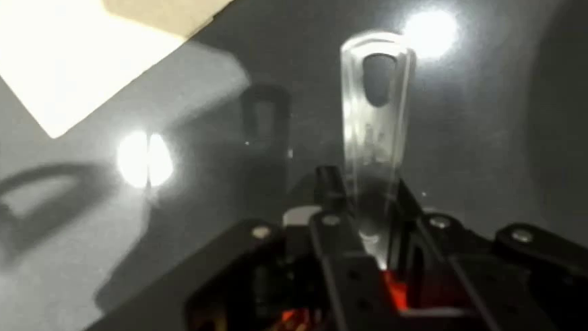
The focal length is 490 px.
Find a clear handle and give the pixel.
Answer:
(376, 130)

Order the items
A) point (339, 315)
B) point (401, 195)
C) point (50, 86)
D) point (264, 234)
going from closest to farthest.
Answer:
point (339, 315), point (264, 234), point (401, 195), point (50, 86)

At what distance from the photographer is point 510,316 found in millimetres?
89

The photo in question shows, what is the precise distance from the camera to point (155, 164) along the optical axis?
0.210 meters

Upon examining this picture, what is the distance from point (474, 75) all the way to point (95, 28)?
0.163m

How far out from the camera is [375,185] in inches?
6.03

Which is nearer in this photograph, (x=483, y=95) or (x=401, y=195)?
(x=401, y=195)

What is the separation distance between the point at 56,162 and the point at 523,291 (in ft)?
0.604

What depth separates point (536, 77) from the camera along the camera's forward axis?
21.8 centimetres

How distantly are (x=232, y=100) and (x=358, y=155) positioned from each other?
0.259ft

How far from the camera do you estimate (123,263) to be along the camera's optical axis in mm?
213

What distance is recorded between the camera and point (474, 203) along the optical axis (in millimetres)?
222

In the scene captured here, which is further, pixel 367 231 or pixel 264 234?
pixel 367 231

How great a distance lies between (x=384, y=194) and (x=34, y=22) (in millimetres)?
159

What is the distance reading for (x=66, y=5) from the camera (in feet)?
0.658

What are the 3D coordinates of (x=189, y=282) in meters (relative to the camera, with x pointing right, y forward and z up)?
(-0.021, 0.101, -0.024)

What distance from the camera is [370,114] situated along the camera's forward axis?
5.81 inches

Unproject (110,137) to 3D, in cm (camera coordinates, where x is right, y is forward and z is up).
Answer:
(-7.9, 20.7, 1.2)
